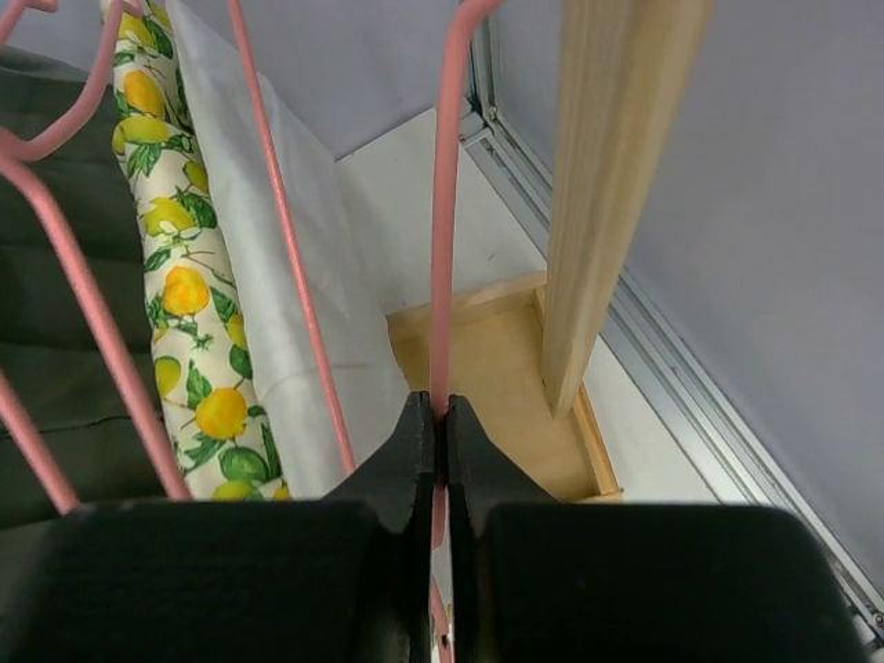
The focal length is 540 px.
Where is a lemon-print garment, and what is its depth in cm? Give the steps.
Position in the image: (213, 413)
Edges: (144, 268), (225, 247)
Size in the image = sqrt((225 - 144)**2 + (268 - 247)**2) = 84 px
Actual size ~ 3.7 cm
Distance = focal length * actual size / size in the image = 540 * 3.7 / 84 = 23.8 cm
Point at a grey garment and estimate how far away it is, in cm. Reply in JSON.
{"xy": [50, 359], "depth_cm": 29.4}
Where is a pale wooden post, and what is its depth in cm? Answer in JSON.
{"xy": [627, 49], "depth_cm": 12.2}
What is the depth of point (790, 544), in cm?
3.2
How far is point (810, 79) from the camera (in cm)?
28.8
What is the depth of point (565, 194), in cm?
22.2
